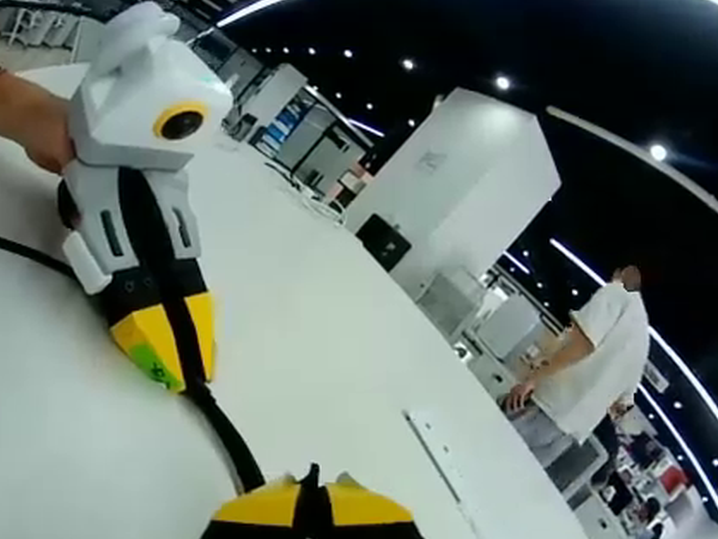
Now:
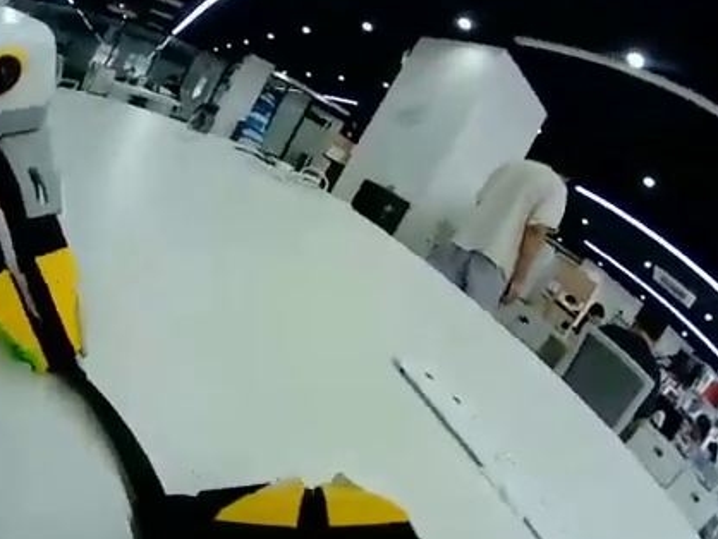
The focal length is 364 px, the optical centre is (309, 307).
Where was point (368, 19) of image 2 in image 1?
[411, 58]
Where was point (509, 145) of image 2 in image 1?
[518, 207]
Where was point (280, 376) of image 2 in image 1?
[330, 413]
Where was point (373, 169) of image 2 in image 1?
[383, 204]
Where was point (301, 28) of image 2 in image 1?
[344, 50]
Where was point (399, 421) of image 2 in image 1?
[406, 459]
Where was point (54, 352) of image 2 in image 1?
[190, 379]
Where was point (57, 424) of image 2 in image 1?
[191, 441]
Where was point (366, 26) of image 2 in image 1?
[407, 64]
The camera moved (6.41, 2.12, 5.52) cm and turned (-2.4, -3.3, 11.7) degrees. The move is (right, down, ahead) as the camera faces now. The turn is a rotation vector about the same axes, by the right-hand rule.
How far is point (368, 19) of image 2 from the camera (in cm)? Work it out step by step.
In image 1: (411, 58)
Lens distortion: too large to triangulate
Depth by eye ≈ 302.2 cm
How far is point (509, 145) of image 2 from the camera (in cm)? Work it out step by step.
In image 1: (518, 207)
Lens distortion: too large to triangulate
Depth by eye ≈ 259.7 cm
